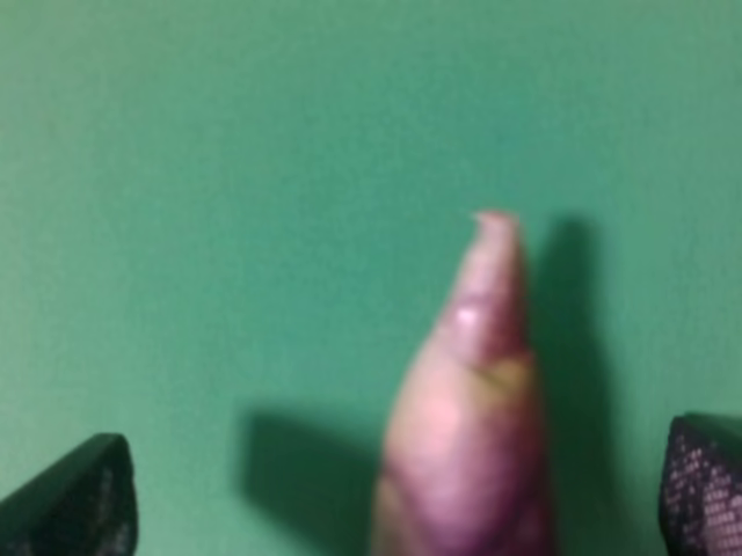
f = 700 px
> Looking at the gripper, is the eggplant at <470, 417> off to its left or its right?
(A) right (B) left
(A)
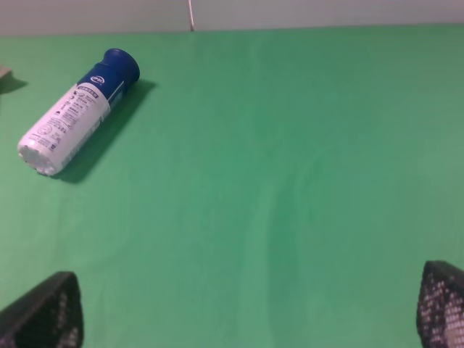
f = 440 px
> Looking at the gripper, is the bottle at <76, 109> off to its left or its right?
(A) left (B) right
(A)
